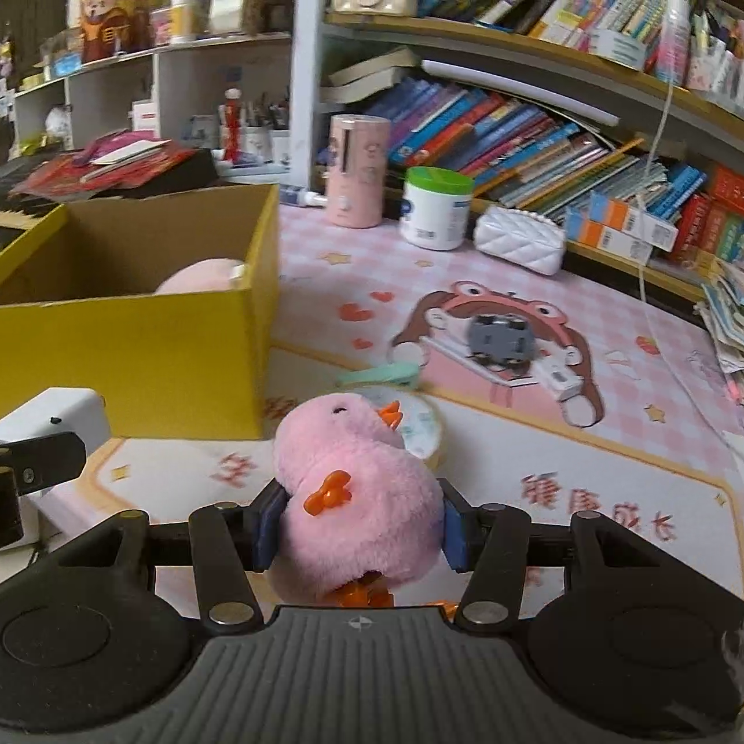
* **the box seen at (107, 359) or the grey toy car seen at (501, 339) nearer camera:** box
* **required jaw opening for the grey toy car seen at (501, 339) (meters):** 0.068
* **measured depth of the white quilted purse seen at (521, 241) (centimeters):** 52.3
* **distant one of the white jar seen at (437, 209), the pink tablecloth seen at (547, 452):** white jar
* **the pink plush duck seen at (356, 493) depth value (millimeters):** 105
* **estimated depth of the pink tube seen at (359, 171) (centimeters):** 54.8
